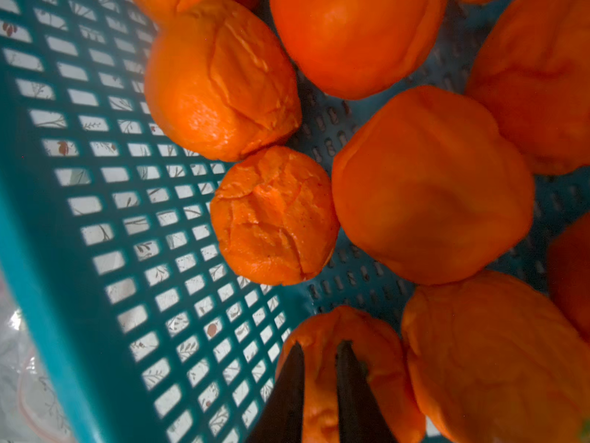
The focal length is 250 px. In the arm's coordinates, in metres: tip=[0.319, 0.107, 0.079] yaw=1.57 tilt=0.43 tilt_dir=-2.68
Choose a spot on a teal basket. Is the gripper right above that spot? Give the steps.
Teal basket: at (158, 334)
Spot straight below the gripper: (328, 348)
Gap right in the image ≈ -0.063 m
Gap up in the image ≈ 0.008 m
Image right, in the arm's axes = (cos(yaw), sin(yaw)) = (cos(1.57), sin(1.57)) = (0.001, 1.000)
Image up, in the arm's axes = (-sin(yaw), cos(yaw)) = (-1.000, 0.001)
Move = gap right · image right + gap up · image up = -0.063 · (0.001, 1.000) + 0.008 · (-1.000, 0.001) = (-0.008, -0.063) m
Goal = tip + move = (0.319, 0.107) + (-0.008, -0.063) = (0.311, 0.044) m
Distance to move = √((-0.008)² + (-0.063)²) = 0.064 m
Lined up (within 0.02 m)? 0.064 ≥ 0.02, so no
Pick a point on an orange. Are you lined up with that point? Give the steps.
Orange: at (505, 370)
Spot straight below the gripper: (328, 348)
Gap right in the image ≈ 0.059 m
Gap up in the image ≈ 0.008 m (measured parallel to the ground, though from here the point appears below the landing spot)
Image right, in the arm's axes = (cos(yaw), sin(yaw)) = (cos(1.57), sin(1.57)) = (0.001, 1.000)
Image up, in the arm's axes = (-sin(yaw), cos(yaw)) = (-1.000, 0.001)
Move = gap right · image right + gap up · image up = 0.059 · (0.001, 1.000) + 0.008 · (-1.000, 0.001) = (-0.008, 0.059) m
Goal = tip + move = (0.319, 0.107) + (-0.008, 0.059) = (0.311, 0.166) m
Distance to move = √((-0.008)² + 0.059²) = 0.060 m
Lined up (within 0.02 m)? 0.060 ≥ 0.02, so no
